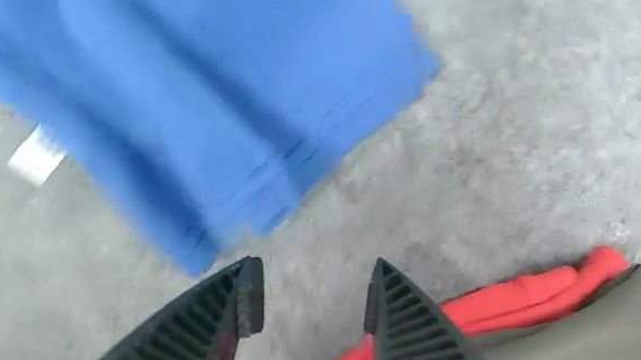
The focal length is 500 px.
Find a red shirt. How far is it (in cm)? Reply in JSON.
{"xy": [487, 313], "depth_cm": 24.8}
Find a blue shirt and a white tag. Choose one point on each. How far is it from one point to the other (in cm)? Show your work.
Blue shirt: at (179, 71), depth ~ 19.8 cm
White tag: at (38, 155), depth ~ 19.6 cm
Offset across the image ~ 6.4 cm
Depth offset = 19.8 - 19.6 = 0.2 cm
Straight-line distance = sqrt(offset across the image**2 + depth offset**2) = sqrt(6.4**2 + 0.2**2) = 6.4 cm
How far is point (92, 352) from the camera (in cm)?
22.0
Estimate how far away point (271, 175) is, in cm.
21.8
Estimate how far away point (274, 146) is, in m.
0.215
